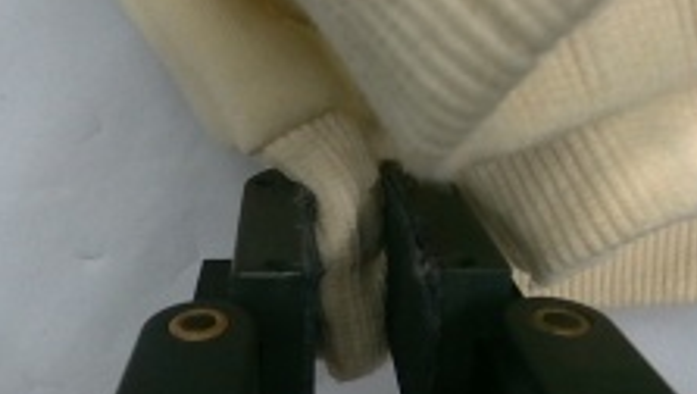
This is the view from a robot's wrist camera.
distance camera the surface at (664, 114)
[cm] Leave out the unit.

10.2

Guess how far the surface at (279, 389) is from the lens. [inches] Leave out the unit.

3.2

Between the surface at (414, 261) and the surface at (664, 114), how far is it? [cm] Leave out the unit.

4.5

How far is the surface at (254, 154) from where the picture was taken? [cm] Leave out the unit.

10.5

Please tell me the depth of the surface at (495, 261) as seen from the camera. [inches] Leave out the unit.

3.3

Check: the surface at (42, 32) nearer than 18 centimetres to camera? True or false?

True.

